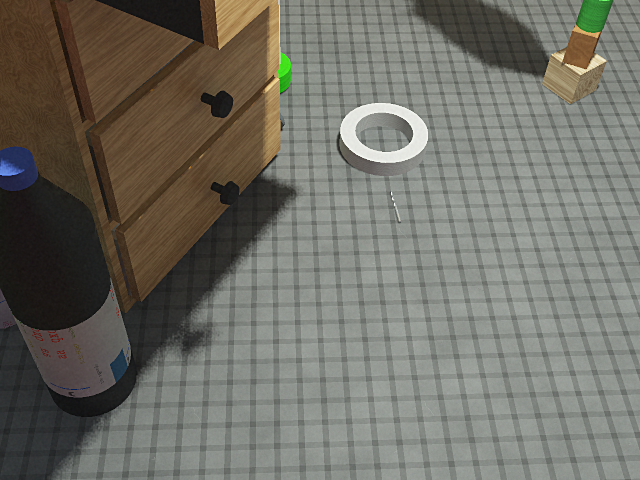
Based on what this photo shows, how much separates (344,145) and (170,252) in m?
0.279

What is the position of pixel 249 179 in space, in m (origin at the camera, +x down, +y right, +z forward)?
(-0.075, -0.087, 0.974)

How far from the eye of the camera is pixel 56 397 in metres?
0.768

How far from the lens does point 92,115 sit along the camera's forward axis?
25.86 inches

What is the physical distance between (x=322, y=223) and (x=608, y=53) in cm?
55.7

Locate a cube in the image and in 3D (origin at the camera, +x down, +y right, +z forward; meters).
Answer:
(572,77), at (-0.223, 0.347, 1.085)

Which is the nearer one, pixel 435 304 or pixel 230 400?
pixel 230 400

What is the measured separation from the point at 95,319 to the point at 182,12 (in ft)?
0.957

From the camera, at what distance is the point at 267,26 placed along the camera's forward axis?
853mm

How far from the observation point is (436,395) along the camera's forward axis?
81.0cm

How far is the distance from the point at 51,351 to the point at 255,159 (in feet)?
1.220

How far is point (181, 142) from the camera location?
796 millimetres

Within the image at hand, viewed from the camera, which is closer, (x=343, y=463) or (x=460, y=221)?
(x=343, y=463)

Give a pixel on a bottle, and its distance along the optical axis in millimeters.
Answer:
(61, 290), 630 millimeters

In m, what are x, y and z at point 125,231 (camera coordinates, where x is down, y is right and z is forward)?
(-0.008, -0.191, 0.774)

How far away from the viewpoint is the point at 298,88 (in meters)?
1.118

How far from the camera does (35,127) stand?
2.265 feet

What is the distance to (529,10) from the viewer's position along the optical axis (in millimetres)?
1258

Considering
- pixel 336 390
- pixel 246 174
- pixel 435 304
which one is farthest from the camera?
pixel 246 174
